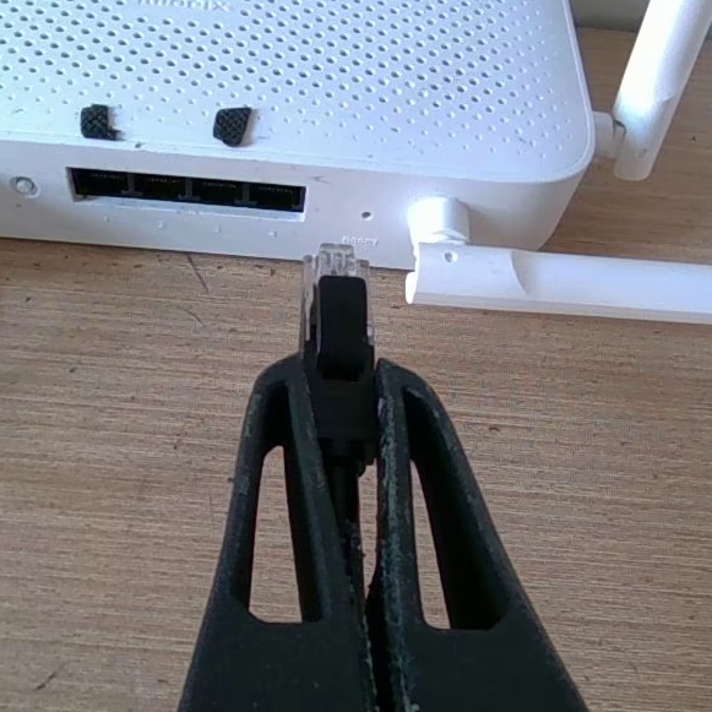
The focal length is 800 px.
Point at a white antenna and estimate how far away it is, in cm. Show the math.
Pixel: (666, 72)
Edge pixels: (631, 55), (688, 78)
Size in pixels = √((688 − 631)² + (78 − 55)²) = 61 px
True size ≈ 1.4 cm
Distance from the camera = focal length × true size ÷ size in pixels = 800 × 1.4 ÷ 61 = 18.4 cm
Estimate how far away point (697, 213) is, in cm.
21.8
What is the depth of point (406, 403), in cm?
11.2
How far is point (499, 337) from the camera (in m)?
0.195
